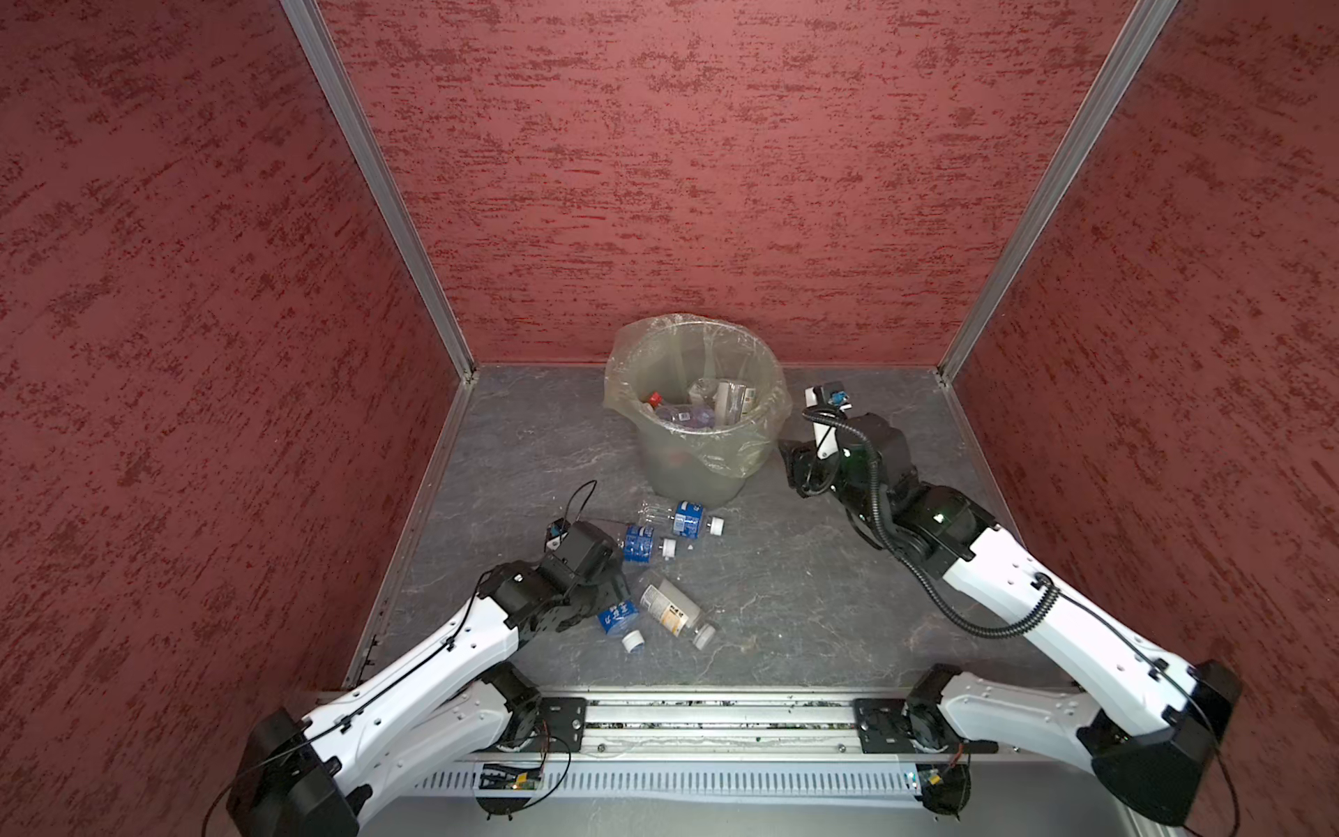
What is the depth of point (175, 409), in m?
0.560
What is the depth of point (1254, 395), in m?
0.599
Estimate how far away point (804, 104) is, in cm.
80.5
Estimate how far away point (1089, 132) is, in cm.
82.4
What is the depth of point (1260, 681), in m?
0.591
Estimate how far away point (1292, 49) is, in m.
0.562
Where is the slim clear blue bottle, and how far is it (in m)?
(702, 416), 0.958 m
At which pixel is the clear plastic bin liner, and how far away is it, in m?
(659, 352), 0.939 m
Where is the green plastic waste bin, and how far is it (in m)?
(673, 380), 1.004 m
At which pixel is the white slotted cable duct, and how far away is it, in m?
(485, 780), 0.744 m
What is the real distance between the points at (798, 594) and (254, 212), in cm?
98.7
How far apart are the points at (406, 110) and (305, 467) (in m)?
0.593
